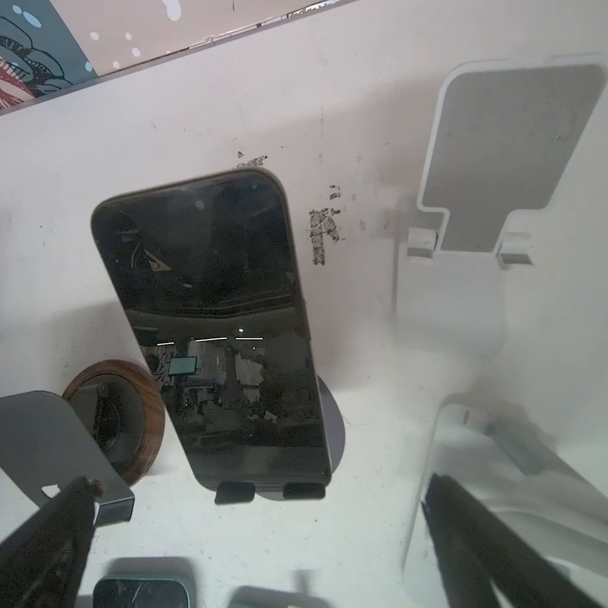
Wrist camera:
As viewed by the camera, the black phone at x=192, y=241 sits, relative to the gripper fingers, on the left.
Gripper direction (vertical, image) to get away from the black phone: down.
